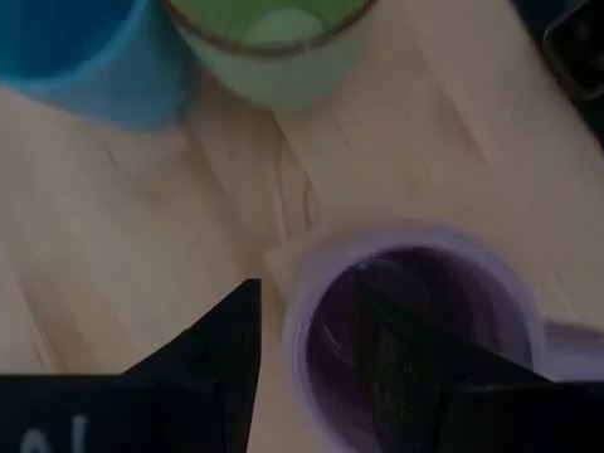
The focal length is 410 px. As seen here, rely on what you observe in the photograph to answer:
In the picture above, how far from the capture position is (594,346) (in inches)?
8.76

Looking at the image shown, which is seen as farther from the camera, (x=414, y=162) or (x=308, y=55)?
(x=414, y=162)

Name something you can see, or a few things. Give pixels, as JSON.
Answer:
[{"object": "ribbed purple mug", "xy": [422, 296]}]

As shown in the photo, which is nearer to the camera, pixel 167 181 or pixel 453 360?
pixel 453 360

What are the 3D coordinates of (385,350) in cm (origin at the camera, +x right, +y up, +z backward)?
(1.7, -2.5, -8.2)

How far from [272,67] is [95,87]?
0.072 metres

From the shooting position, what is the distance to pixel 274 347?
0.235 m

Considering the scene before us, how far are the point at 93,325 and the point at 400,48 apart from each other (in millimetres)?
245

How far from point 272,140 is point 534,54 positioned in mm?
157

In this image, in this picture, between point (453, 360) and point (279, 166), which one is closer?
point (453, 360)

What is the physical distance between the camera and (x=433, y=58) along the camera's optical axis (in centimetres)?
24.1

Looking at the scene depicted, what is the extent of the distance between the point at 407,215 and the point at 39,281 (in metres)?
0.224

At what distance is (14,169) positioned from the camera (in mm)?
240

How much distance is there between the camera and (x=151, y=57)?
0.170m

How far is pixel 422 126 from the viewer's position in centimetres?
24.0

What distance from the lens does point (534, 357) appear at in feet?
0.426

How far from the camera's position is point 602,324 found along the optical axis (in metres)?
0.235

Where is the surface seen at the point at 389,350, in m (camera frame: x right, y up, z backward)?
(0.017, -0.024, -0.080)
